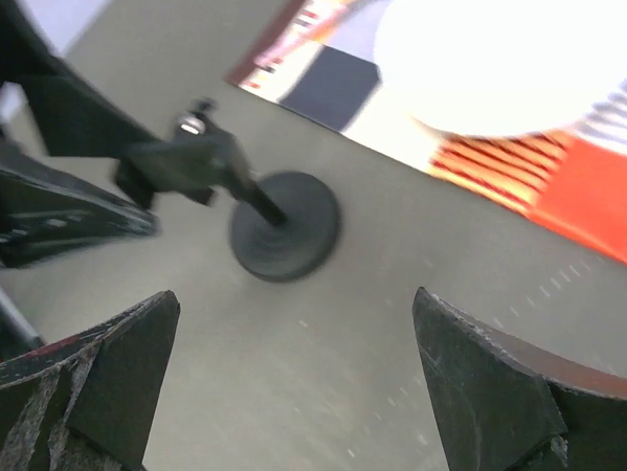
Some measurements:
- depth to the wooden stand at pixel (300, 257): Not in view
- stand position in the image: (286, 227)
